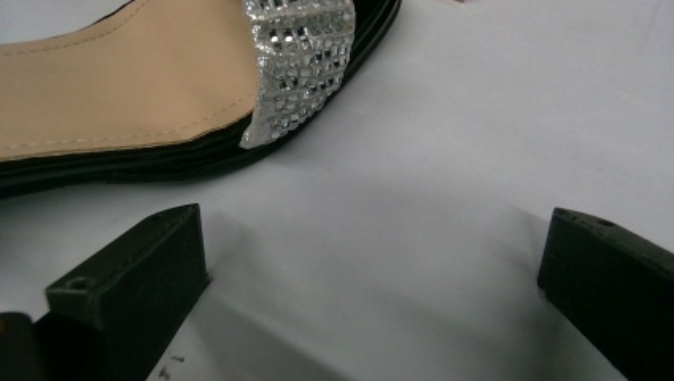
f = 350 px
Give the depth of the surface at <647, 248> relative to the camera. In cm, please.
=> Approximately 6.1 cm.
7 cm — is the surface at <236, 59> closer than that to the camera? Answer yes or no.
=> No.
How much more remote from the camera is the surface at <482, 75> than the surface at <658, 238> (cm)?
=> Approximately 2.8 cm.
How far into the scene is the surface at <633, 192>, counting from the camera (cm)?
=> Approximately 10.5 cm.
